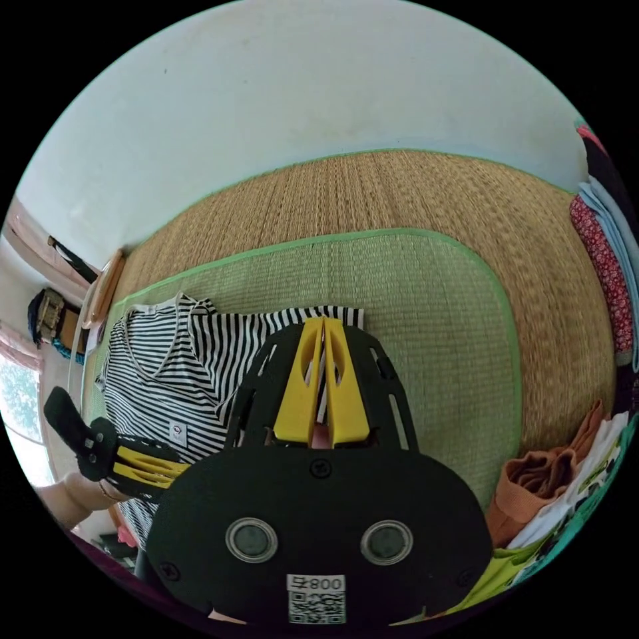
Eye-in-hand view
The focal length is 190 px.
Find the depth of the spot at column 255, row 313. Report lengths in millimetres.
253 mm
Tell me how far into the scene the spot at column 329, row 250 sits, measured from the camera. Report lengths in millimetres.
256 mm
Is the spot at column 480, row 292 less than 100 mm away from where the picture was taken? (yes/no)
No
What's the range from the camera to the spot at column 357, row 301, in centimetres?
22 cm
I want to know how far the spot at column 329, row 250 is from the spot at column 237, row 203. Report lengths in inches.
12 in
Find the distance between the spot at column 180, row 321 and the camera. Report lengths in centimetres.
29 cm
